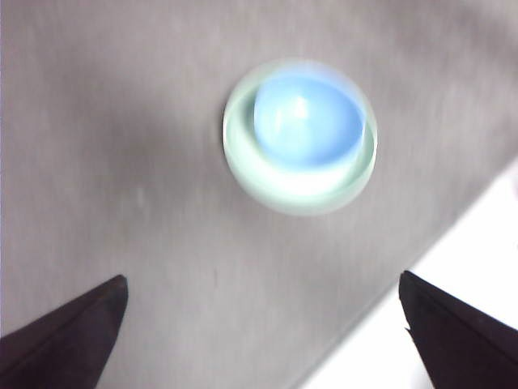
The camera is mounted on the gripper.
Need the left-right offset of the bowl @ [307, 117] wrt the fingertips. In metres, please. right: 0.056 metres
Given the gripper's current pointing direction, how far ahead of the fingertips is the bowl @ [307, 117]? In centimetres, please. about 39.0 centimetres
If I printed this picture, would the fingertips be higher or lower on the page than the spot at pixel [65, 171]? lower
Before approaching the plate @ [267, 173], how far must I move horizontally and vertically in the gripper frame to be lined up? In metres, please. right: 0.002 metres and down: 0.067 metres
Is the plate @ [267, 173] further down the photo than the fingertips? no
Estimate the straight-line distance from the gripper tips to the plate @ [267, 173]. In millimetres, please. about 346 millimetres
